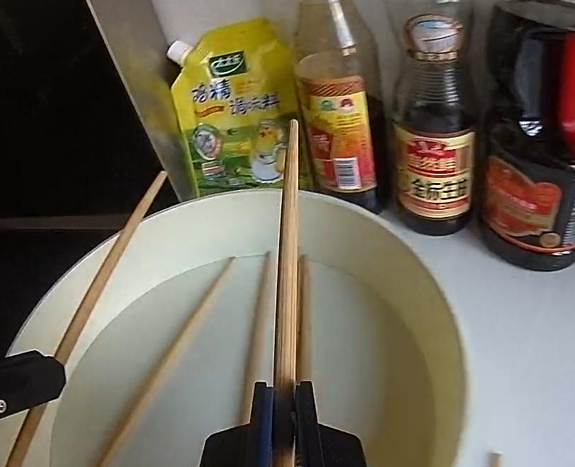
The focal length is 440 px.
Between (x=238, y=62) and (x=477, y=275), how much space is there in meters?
0.27

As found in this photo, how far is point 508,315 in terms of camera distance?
279 mm

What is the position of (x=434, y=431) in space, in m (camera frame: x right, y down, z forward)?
(0.081, 0.105, 0.208)

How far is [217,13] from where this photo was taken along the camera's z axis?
354 millimetres

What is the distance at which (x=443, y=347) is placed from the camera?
213mm

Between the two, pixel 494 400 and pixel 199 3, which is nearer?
pixel 494 400

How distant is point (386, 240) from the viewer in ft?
0.84

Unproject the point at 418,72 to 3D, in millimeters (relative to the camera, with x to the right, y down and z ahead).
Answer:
(86, -109, 267)

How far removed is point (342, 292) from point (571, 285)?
0.18 meters

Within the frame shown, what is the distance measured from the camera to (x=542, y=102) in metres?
0.23

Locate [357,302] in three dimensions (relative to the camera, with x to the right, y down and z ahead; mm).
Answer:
(47, 45, 285)

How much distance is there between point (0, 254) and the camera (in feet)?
1.65

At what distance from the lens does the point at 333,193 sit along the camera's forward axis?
363 mm

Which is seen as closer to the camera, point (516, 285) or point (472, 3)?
point (472, 3)

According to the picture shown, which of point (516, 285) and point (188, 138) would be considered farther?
point (188, 138)

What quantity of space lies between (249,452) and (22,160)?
493 mm

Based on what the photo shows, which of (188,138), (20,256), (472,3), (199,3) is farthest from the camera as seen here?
(20,256)

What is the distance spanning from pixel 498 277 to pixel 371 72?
0.18m

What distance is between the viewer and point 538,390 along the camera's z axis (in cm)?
23.2

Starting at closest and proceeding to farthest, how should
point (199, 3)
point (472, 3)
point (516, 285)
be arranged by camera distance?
point (472, 3), point (516, 285), point (199, 3)

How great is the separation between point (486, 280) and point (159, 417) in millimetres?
255

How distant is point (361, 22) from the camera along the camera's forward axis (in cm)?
27.8

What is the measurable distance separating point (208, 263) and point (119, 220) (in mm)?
176
